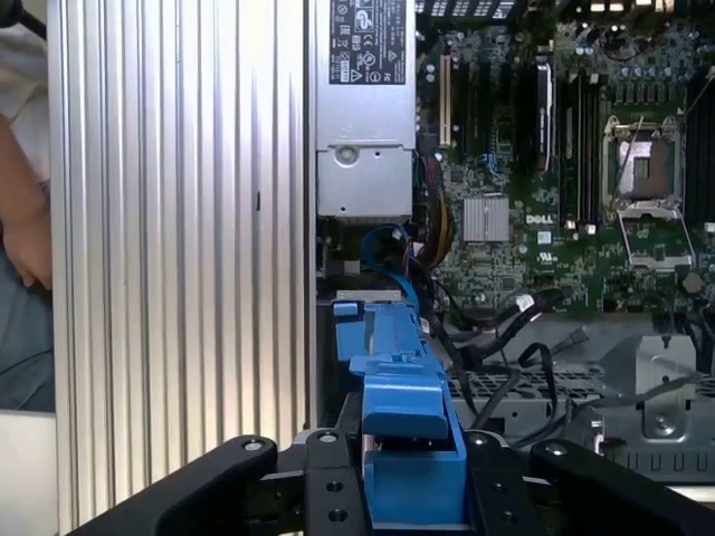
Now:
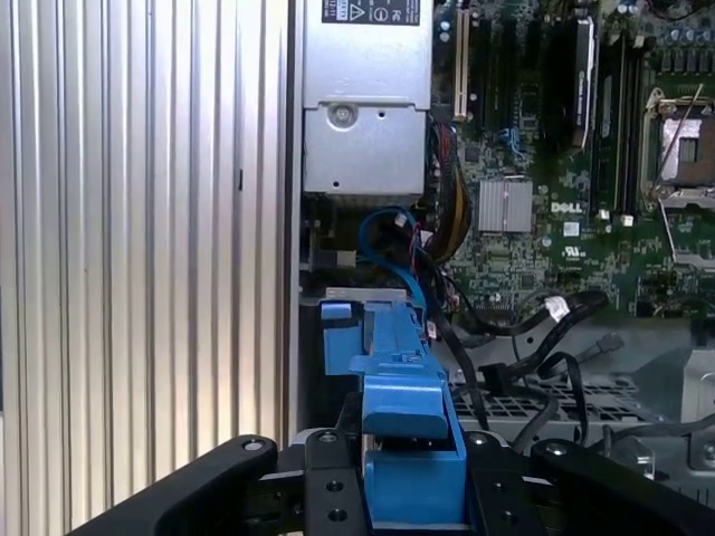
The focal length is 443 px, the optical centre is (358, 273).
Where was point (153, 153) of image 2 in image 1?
[183, 181]
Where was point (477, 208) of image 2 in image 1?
[462, 222]
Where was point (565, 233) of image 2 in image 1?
[539, 241]
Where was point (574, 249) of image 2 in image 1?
[547, 255]
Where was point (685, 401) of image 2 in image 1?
[638, 379]
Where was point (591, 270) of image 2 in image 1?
[563, 272]
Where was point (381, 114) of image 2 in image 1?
[377, 153]
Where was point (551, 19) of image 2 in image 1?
[520, 60]
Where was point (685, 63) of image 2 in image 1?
[635, 94]
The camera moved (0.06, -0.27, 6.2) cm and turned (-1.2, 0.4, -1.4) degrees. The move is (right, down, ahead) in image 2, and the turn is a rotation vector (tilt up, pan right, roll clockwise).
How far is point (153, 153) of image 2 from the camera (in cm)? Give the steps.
In image 1: (183, 181)
Lens distortion: small
With the camera's turn undone = (183, 181) rotated by (1.2, -0.4, 1.4) degrees = (181, 167)
Shift in x = 181 - 153 = 28 px
Pixels from centre = 181 - 358 = -177 px
Depth = (focal length · move right - pixels from centre · move ahead) / shift = (443 · 0.06 - (-177) · 6.2) / 28 = (26.58 - (-1097.4)) / 28 = 1123.98 / 28 = 40.1 cm
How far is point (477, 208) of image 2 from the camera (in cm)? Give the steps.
In image 1: (462, 222)
Lens distortion: small
With the camera's turn undone = (462, 222) rotated by (1.2, -0.4, 1.4) degrees = (460, 215)
Shift in x = 460 - 477 = -17 px
Pixels from centre = 460 - 358 = 102 px
Depth = (focal length · move right - pixels from centre · move ahead) / shift = (443 · 0.06 - 102 · 6.2) / (-17) = (26.58 - 632.4) / (-17) = -605.82 / (-17) = 35.6 cm
